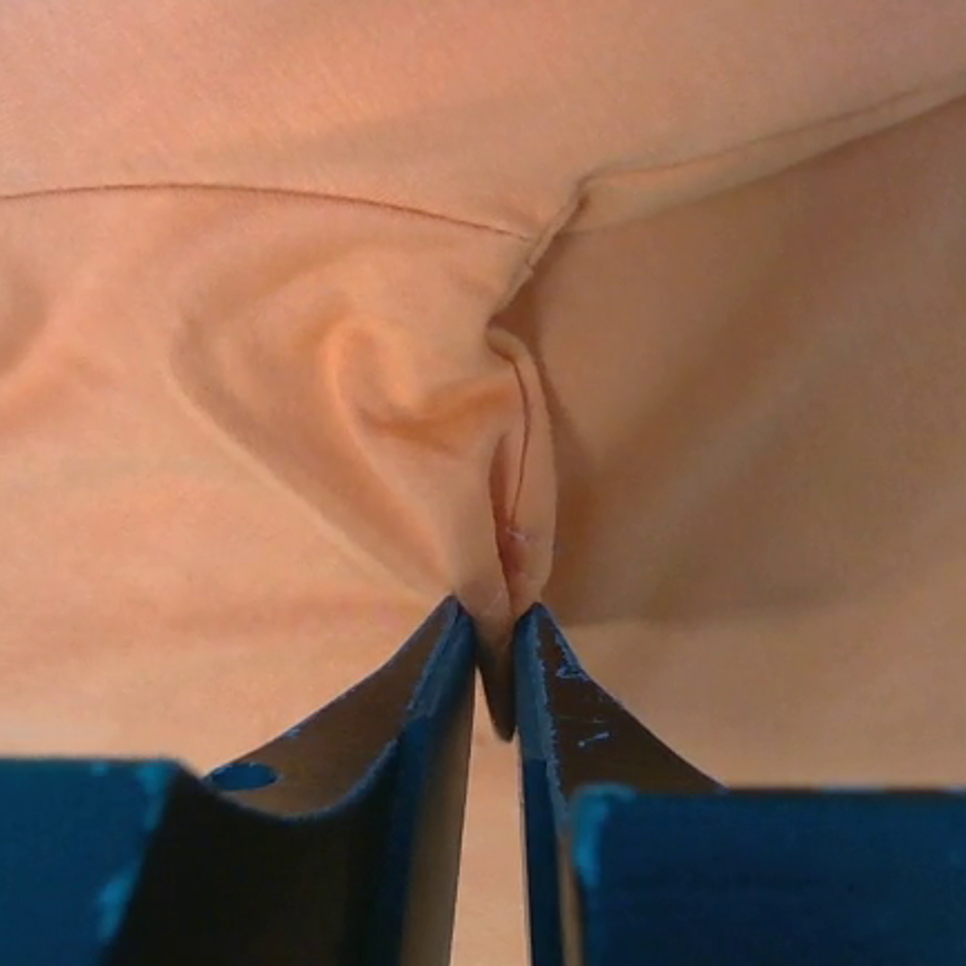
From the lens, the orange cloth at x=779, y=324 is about 128 mm away.
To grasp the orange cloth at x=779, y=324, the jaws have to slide right.
